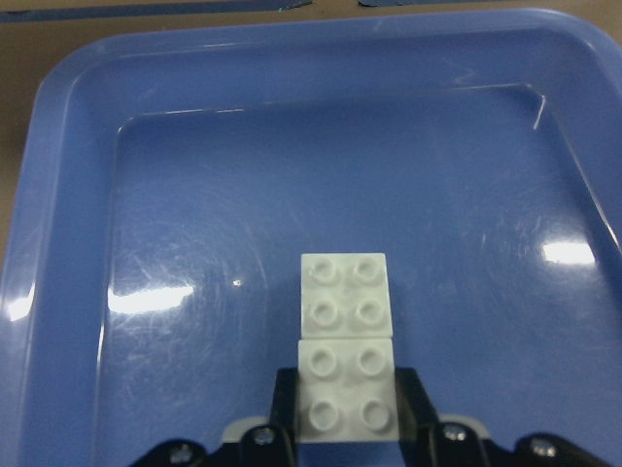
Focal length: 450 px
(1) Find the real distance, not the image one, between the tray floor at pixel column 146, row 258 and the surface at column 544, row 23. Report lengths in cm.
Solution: About 21.6 cm
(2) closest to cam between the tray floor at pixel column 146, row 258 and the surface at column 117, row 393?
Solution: The surface at column 117, row 393
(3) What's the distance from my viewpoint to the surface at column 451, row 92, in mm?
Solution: About 237 mm
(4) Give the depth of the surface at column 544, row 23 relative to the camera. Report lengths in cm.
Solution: About 21.9 cm
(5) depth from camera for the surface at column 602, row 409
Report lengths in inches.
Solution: About 6.6 in
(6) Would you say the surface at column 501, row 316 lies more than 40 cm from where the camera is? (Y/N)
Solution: N
